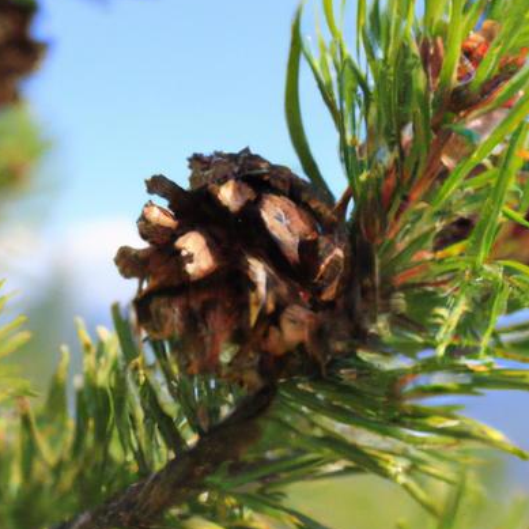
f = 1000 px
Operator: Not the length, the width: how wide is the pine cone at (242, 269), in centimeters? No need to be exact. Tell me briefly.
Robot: Just about 5 cm.
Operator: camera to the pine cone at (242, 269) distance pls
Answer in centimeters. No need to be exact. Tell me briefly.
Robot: Roughly 17 cm.
